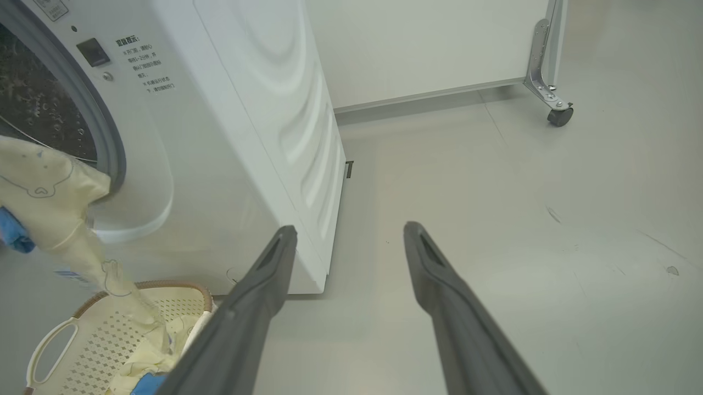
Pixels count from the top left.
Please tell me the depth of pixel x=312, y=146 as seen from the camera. Approximately 491 mm.
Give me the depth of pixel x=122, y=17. Approximately 193 mm.
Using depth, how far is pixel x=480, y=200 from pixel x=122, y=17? Approximately 627 mm.
